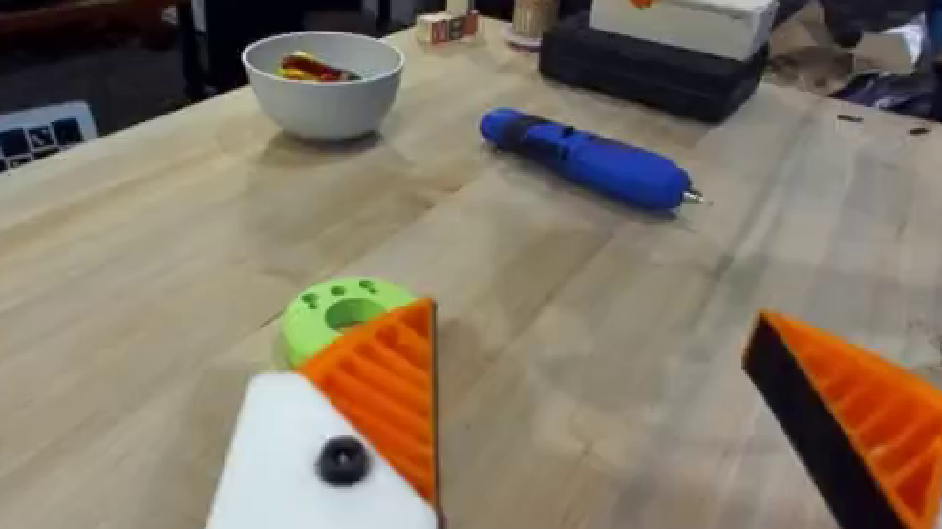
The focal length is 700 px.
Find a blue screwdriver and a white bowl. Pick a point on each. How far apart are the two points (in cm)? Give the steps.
Blue screwdriver: at (612, 167), depth ~ 58.8 cm
White bowl: at (318, 109), depth ~ 61.4 cm
Offset across the image ~ 25.9 cm
Depth offset = 61.4 - 58.8 = 2.6 cm
Distance = sqrt(offset across the image**2 + depth offset**2) = sqrt(25.9**2 + 2.6**2) = 26.0 cm
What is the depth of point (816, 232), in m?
0.585
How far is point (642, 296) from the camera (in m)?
0.496
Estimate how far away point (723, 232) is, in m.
0.576
